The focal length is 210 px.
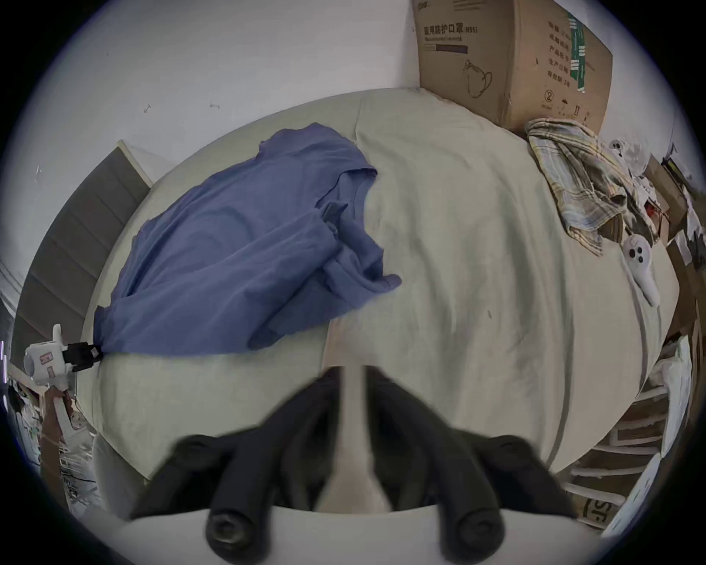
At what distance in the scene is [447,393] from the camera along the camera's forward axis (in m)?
0.130

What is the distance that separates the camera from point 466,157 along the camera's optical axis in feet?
0.879

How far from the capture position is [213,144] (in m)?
0.652

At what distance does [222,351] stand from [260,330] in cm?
4.9

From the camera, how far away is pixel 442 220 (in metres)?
0.207

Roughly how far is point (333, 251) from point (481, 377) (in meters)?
0.155

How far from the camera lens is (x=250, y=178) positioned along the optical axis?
319 millimetres

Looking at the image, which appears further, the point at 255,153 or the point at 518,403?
the point at 255,153

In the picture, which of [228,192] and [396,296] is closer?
[396,296]

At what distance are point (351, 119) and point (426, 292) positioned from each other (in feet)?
1.602

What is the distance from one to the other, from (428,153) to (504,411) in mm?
349

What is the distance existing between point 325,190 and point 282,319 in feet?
0.596

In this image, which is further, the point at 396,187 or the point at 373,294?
the point at 396,187

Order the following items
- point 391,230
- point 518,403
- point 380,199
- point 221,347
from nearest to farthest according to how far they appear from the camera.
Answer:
point 518,403 → point 221,347 → point 391,230 → point 380,199

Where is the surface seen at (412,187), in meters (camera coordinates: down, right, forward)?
(-0.120, 0.075, 0.240)

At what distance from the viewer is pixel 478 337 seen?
144 mm

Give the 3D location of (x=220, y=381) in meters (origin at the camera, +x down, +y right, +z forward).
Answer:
(0.097, -0.130, 0.164)

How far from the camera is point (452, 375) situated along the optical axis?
135 mm

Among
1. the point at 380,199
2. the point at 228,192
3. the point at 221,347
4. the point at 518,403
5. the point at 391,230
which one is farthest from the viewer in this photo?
the point at 228,192

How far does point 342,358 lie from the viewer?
0.156 meters

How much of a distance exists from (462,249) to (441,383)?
0.126 meters

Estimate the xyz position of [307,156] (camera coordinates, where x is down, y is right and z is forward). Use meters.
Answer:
(-0.220, -0.079, 0.315)

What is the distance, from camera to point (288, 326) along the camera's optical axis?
16.7 cm
